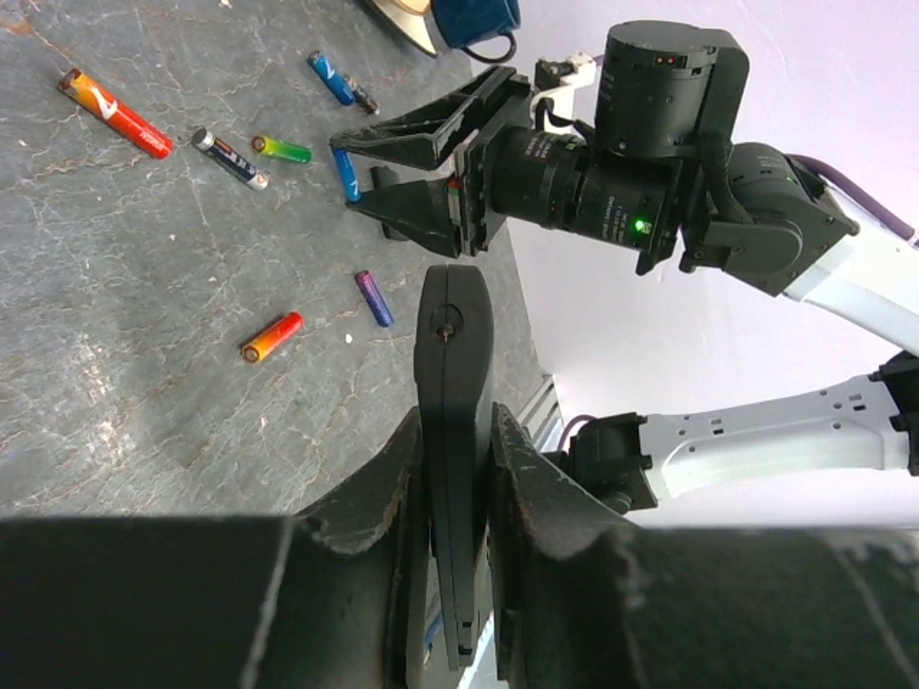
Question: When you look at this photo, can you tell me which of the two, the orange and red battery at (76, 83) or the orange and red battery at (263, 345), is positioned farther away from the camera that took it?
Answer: The orange and red battery at (263, 345).

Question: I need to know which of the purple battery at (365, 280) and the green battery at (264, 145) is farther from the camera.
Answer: The purple battery.

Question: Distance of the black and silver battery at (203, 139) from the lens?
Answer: Around 26.6 cm.

